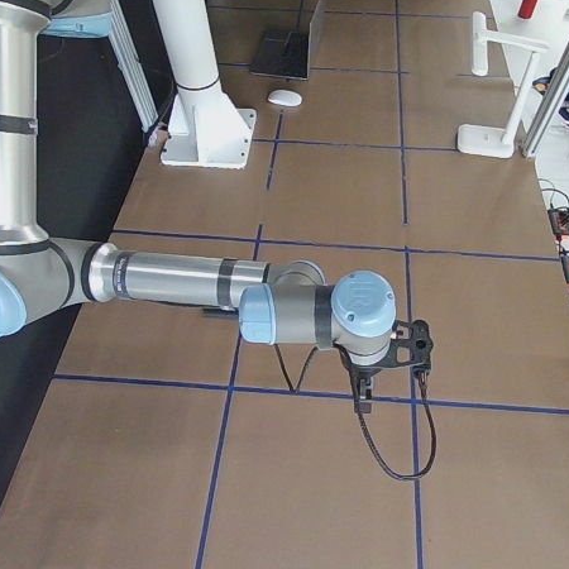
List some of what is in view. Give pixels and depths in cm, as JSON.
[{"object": "white computer mouse", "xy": [283, 97], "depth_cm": 157.4}, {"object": "grey laptop", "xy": [285, 55], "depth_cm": 173.8}, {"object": "white desk lamp", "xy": [476, 139], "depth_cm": 145.2}, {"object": "white pedestal column", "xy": [206, 128], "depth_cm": 138.1}]
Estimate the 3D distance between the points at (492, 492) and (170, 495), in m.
0.625
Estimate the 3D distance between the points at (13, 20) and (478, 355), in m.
1.020
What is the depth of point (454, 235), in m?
1.266
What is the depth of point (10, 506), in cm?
89.2
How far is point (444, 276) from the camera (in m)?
1.193
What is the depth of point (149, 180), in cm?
138.4
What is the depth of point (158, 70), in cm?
127.9
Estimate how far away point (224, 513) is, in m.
0.885
